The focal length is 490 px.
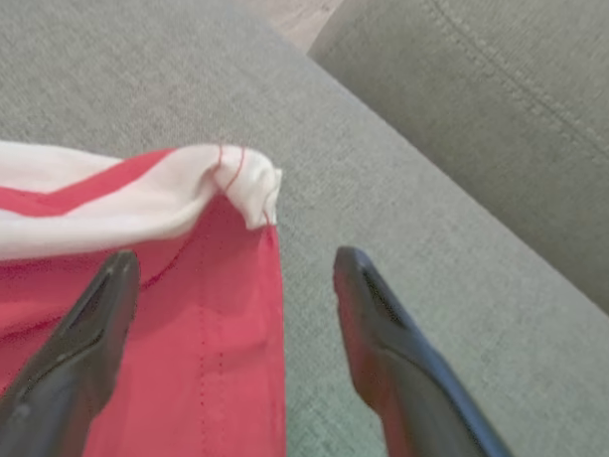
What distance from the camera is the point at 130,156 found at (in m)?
0.162

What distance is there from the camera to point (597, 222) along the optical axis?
0.281 m

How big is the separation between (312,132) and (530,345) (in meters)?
0.108

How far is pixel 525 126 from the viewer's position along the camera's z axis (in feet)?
0.932

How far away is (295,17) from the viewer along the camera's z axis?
2.437ft

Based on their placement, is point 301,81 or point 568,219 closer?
point 301,81

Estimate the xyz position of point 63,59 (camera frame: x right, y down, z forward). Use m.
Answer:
(-0.092, -0.065, 0.175)

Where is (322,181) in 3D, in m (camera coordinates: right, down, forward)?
(0.006, -0.018, 0.186)

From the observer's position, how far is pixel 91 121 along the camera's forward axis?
0.541 feet

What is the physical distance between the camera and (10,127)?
0.154 meters

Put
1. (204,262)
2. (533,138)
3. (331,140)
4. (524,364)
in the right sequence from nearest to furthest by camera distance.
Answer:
(204,262) → (524,364) → (331,140) → (533,138)

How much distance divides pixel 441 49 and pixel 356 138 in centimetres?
12.9

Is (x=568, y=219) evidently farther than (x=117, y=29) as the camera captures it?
Yes

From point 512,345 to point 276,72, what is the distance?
13.7 cm

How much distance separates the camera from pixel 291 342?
0.149 metres

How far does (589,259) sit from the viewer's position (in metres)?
0.287

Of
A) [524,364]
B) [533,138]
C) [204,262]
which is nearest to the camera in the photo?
[204,262]

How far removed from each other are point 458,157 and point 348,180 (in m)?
0.135

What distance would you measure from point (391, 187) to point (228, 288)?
0.080 metres

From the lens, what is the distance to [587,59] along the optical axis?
284 mm

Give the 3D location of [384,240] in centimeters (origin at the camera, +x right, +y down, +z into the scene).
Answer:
(2.8, 0.4, 18.1)

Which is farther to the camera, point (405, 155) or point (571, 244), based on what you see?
point (571, 244)

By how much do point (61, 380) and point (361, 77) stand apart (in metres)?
0.294
